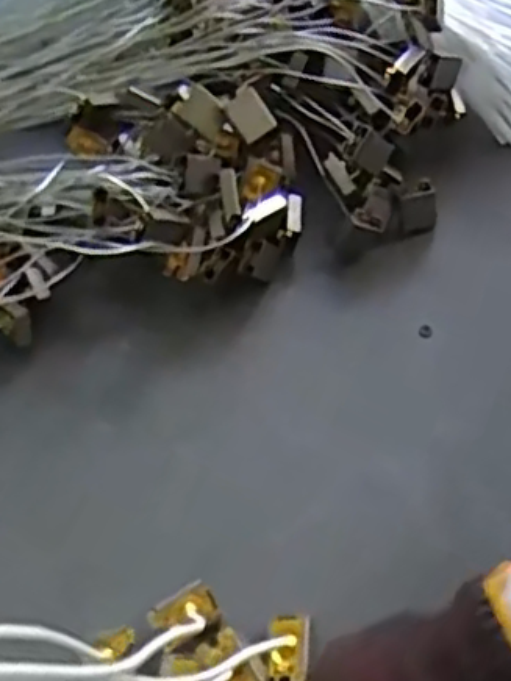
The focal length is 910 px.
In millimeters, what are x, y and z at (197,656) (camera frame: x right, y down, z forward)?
(-29, 170, 532)

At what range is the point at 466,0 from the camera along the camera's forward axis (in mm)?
641

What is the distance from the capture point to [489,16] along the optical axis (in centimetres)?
64.3

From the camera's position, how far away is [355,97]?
0.673 meters

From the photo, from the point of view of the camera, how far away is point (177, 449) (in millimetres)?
646

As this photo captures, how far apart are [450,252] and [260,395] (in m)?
0.181

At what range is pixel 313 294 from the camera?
65.5 centimetres

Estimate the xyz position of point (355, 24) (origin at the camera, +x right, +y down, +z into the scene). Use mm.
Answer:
(75, -239, 665)

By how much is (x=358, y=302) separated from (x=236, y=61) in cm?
20.3

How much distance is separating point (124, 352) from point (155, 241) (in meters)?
0.084

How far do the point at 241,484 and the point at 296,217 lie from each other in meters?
0.191

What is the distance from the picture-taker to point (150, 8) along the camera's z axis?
0.724 meters

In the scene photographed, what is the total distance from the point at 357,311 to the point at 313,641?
0.754 feet

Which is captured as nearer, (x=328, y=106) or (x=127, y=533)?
(x=127, y=533)

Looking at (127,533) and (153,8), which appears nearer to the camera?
(127,533)

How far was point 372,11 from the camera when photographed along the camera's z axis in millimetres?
653

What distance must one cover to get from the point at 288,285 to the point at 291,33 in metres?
0.189

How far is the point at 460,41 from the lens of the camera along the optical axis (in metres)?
0.658

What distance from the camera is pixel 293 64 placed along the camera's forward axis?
0.659m

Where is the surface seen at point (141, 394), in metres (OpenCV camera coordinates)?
(-0.076, 0.035, 0.645)
